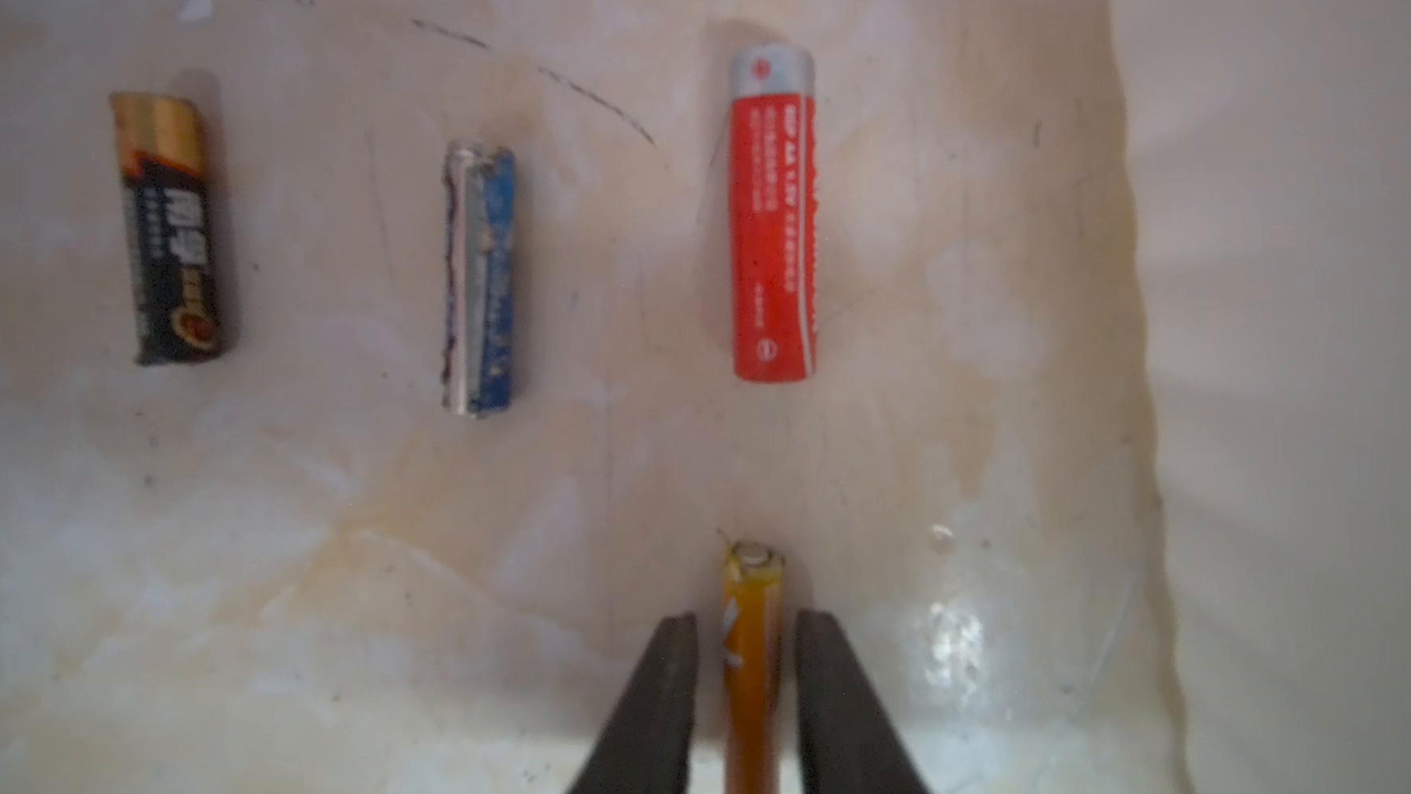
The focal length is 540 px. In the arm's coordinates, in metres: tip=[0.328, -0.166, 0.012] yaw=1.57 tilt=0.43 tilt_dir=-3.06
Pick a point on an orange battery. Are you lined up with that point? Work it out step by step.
Orange battery: at (751, 680)
Spot straight below the gripper: (739, 642)
Offset right in the image ~ 0.002 m
Offset up in the image ~ -0.005 m
Image right, in the arm's axes = (cos(yaw), sin(yaw)) = (cos(1.57), sin(1.57)) = (0.001, 1.000)
Image up, in the arm's axes = (-sin(yaw), cos(yaw)) = (-1.000, 0.001)
Move = offset right * image right + offset up * image up = 0.002 * (0.001, 1.000) + (-0.005) * (-1.000, 0.001) = (0.005, 0.002) m
Goal = tip + move = (0.328, -0.166) + (0.005, 0.002) = (0.333, -0.164) m
Distance to move = sqrt(0.005**2 + 0.002**2) = 0.005 m
Lined up (within 0.02 m)? 0.005 < 0.02, so yes
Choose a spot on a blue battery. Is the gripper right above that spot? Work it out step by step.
Blue battery: at (481, 281)
Spot straight below the gripper: (739, 642)
Offset right in the image ~ -0.042 m
Offset up in the image ~ 0.060 m
Image right, in the arm's axes = (cos(yaw), sin(yaw)) = (cos(1.57), sin(1.57)) = (0.001, 1.000)
Image up, in the arm's axes = (-sin(yaw), cos(yaw)) = (-1.000, 0.001)
Move = offset right * image right + offset up * image up = -0.042 * (0.001, 1.000) + 0.060 * (-1.000, 0.001) = (-0.060, -0.042) m
Goal = tip + move = (0.328, -0.166) + (-0.060, -0.042) = (0.268, -0.208) m
Distance to move = sqrt((-0.060)**2 + (-0.042)**2) = 0.073 m
Lined up (within 0.02 m)? 0.073 >= 0.02, so no
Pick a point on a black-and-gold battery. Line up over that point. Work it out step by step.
Black-and-gold battery: at (170, 231)
Spot straight below the gripper: (739, 642)
Offset right in the image ~ -0.096 m
Offset up in the image ~ 0.068 m
Image right, in the arm's axes = (cos(yaw), sin(yaw)) = (cos(1.57), sin(1.57)) = (0.001, 1.000)
Image up, in the arm's axes = (-sin(yaw), cos(yaw)) = (-1.000, 0.001)
Move = offset right * image right + offset up * image up = -0.096 * (0.001, 1.000) + 0.068 * (-1.000, 0.001) = (-0.068, -0.096) m
Goal = tip + move = (0.328, -0.166) + (-0.068, -0.096) = (0.260, -0.262) m
Distance to move = sqrt((-0.068)**2 + (-0.096)**2) = 0.118 m
Lined up before the move (within 0.02 m)? 0.118 >= 0.02, so no
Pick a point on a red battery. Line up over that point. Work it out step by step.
Red battery: at (772, 221)
Spot straight below the gripper: (739, 642)
Offset right in the image ~ 0.006 m
Offset up in the image ~ 0.067 m
Image right, in the arm's axes = (cos(yaw), sin(yaw)) = (cos(1.57), sin(1.57)) = (0.001, 1.000)
Image up, in the arm's axes = (-sin(yaw), cos(yaw)) = (-1.000, 0.001)
Move = offset right * image right + offset up * image up = 0.006 * (0.001, 1.000) + 0.067 * (-1.000, 0.001) = (-0.067, 0.006) m
Goal = tip + move = (0.328, -0.166) + (-0.067, 0.006) = (0.261, -0.160) m
Distance to move = sqrt((-0.067)**2 + 0.006**2) = 0.067 m
Lined up before the move (within 0.02 m)? 0.067 >= 0.02, so no
